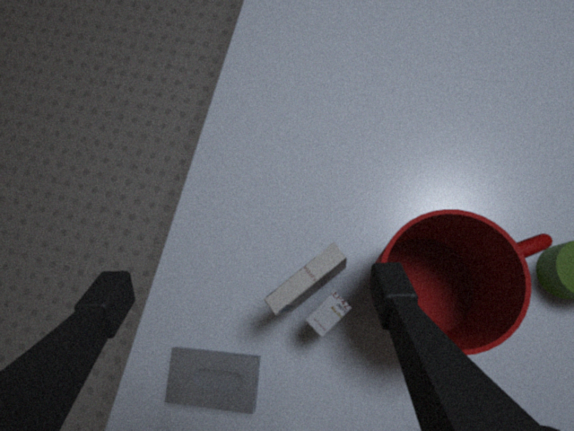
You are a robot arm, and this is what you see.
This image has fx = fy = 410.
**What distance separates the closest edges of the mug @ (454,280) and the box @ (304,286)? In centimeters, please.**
2

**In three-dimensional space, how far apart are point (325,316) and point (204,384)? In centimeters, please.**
13

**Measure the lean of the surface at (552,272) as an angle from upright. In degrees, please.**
0

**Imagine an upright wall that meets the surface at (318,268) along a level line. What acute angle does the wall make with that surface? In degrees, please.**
90

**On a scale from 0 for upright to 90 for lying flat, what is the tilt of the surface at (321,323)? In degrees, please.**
90

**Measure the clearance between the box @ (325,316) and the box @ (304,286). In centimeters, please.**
1

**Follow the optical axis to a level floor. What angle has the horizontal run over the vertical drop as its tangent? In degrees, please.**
14

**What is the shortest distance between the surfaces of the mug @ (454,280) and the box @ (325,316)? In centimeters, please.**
2

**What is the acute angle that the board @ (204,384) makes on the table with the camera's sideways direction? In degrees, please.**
5

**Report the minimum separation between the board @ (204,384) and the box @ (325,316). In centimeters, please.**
5

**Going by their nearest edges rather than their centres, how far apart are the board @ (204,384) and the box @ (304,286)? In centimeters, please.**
4

